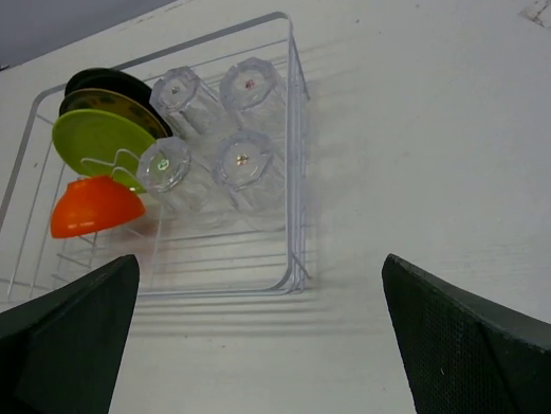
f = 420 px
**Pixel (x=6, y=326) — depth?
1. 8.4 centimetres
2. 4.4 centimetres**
1

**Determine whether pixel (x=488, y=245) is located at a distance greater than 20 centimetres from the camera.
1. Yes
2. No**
1

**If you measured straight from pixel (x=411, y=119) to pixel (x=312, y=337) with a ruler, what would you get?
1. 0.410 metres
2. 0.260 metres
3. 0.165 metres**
2

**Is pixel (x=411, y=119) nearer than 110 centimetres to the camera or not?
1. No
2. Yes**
2

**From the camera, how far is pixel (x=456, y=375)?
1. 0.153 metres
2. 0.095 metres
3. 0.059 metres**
2

